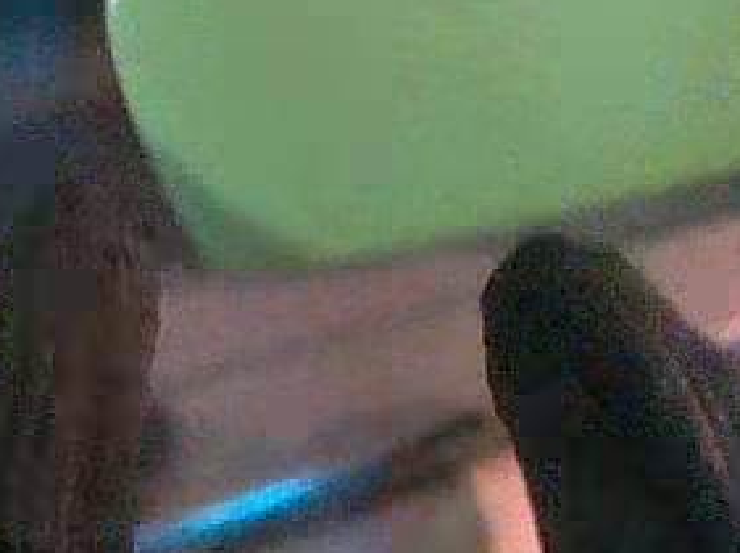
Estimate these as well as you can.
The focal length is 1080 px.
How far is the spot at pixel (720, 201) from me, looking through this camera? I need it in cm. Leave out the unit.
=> 17.3
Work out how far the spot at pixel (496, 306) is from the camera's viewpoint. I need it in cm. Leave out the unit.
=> 10.3
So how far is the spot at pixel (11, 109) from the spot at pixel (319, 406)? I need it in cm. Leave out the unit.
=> 34.5
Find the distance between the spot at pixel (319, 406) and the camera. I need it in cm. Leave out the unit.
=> 13.1
